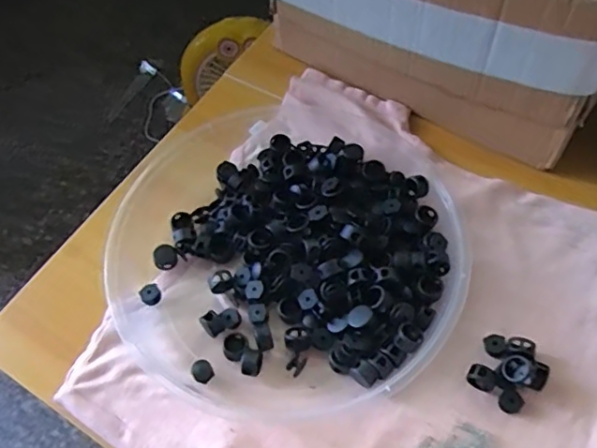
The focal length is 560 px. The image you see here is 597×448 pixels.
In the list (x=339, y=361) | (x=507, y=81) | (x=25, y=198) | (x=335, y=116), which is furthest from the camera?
(x=25, y=198)

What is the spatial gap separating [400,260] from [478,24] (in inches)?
6.32

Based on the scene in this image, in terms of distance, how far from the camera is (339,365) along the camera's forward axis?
0.354 metres

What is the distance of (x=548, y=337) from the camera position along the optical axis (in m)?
0.369

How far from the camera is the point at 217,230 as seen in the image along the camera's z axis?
1.329ft

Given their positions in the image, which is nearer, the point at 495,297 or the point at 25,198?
the point at 495,297

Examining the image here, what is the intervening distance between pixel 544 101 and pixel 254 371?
10.47 inches

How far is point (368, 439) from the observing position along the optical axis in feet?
1.120

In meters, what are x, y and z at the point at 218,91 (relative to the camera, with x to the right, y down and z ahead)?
(-0.071, -0.118, 0.500)

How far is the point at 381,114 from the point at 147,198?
20.3 centimetres

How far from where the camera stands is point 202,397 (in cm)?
35.5

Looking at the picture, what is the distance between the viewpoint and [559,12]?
32.9cm

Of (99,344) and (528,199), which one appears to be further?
(528,199)

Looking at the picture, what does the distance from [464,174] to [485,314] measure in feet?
0.369

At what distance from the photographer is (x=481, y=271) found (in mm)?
392

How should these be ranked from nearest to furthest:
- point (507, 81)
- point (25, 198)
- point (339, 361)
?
point (339, 361), point (507, 81), point (25, 198)

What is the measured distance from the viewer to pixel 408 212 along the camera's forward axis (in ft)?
1.304

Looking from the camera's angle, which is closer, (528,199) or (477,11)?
(477,11)

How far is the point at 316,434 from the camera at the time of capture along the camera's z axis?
1.123 feet

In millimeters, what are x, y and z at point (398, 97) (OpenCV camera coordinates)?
(82, -104, 464)

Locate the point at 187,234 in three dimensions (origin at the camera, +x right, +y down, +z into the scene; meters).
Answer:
(-0.079, 0.008, 0.405)

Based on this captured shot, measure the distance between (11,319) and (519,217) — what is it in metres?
0.373

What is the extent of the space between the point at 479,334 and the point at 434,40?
0.203 metres
